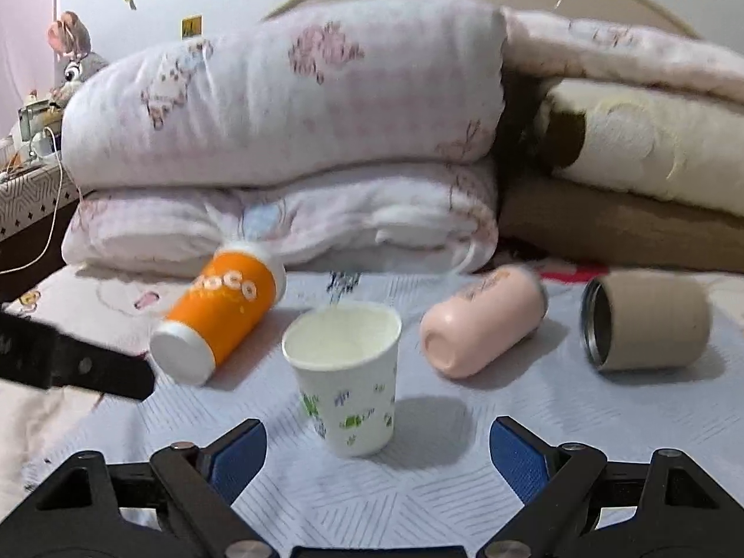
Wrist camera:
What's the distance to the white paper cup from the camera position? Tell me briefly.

0.230 meters or so.

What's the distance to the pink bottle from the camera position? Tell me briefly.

0.312 meters or so.

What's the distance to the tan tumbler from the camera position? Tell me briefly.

0.284 meters or so.

